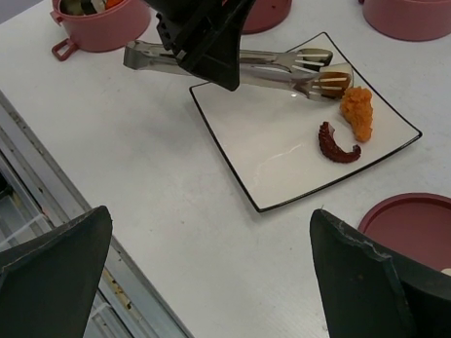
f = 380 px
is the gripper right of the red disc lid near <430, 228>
No
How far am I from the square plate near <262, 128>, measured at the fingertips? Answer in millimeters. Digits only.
351
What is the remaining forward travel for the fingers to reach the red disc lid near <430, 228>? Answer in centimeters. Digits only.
13
